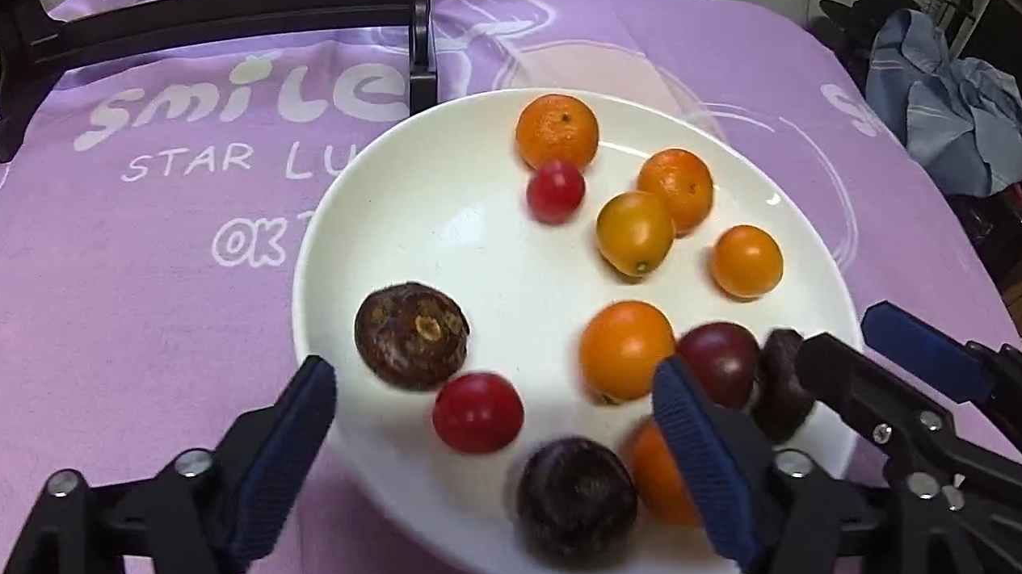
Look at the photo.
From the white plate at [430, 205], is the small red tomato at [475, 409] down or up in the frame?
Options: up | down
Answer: down
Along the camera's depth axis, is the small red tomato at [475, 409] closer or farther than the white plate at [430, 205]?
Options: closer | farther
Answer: closer
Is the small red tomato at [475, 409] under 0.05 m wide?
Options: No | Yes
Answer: Yes
